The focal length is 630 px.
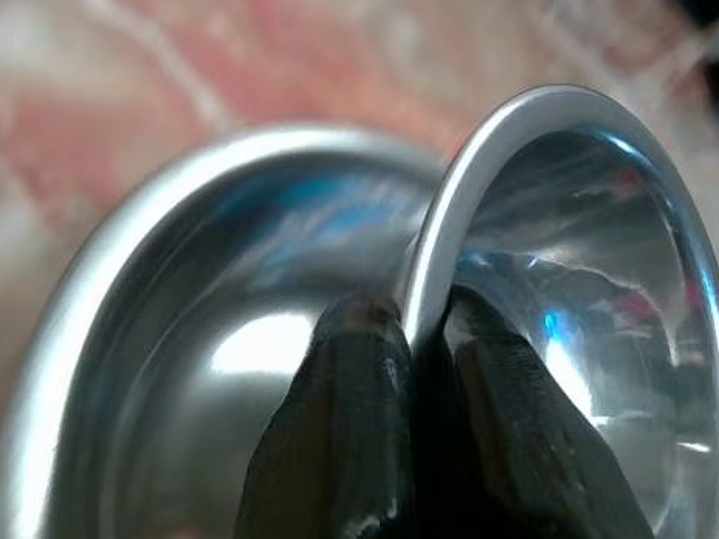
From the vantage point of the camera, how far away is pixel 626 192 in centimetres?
15.0

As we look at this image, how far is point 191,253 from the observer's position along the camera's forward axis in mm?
141

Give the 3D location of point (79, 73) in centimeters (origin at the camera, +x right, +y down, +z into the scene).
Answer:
(-7.3, -5.1, 16.3)

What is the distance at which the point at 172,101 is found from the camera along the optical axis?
7.02 inches

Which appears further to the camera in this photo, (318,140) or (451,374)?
(318,140)

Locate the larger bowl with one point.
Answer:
(171, 408)

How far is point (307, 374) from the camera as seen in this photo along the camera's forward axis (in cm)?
7.1

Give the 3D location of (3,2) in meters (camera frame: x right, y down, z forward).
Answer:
(-0.090, -0.068, 0.157)

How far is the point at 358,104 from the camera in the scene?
23.7cm

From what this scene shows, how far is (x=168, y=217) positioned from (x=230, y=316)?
0.101 ft

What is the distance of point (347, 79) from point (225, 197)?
112 mm

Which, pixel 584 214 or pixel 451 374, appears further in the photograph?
pixel 584 214

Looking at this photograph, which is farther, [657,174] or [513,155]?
[657,174]

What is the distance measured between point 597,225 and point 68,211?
0.417 ft

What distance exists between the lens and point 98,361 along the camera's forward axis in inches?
4.72

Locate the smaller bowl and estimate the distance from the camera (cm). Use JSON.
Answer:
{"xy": [589, 301], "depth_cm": 16.7}

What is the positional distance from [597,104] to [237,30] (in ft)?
0.433

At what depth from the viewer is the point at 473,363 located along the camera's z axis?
7.4 centimetres

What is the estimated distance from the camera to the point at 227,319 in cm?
15.2
